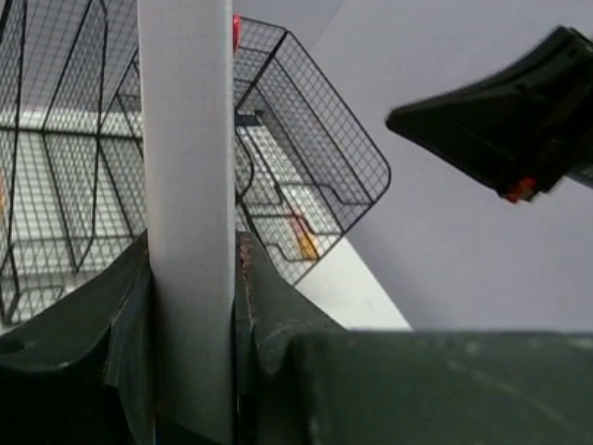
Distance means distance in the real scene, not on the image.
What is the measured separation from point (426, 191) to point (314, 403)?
96.7 cm

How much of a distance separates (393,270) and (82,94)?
1.955 feet

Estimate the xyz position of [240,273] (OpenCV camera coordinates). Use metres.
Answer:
(-0.011, 0.009, 0.109)

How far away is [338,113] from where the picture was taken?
3.497 ft

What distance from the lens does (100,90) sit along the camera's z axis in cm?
81.4

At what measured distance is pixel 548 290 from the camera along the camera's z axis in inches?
34.50

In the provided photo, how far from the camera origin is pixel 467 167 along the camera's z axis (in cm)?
39.1

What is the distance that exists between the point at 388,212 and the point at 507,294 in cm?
22.8

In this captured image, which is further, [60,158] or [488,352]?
[60,158]

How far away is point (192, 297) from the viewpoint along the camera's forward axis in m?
0.10

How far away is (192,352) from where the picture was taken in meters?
0.11

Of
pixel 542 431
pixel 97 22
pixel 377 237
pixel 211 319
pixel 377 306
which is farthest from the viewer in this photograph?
pixel 377 237

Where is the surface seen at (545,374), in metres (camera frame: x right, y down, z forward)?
(0.014, 0.009, 0.036)

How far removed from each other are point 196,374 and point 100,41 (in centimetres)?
75.5

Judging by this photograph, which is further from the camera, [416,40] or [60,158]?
[416,40]

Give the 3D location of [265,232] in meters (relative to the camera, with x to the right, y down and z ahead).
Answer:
(-0.050, 0.014, 0.917)

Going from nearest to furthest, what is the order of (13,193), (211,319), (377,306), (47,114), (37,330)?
(37,330)
(211,319)
(13,193)
(47,114)
(377,306)

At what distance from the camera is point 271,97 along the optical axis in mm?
1134

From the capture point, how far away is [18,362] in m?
0.06

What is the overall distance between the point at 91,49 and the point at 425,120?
1.842 ft

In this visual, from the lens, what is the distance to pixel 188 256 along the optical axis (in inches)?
4.03

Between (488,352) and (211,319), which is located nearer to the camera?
(488,352)

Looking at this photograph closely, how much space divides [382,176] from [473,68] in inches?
9.08
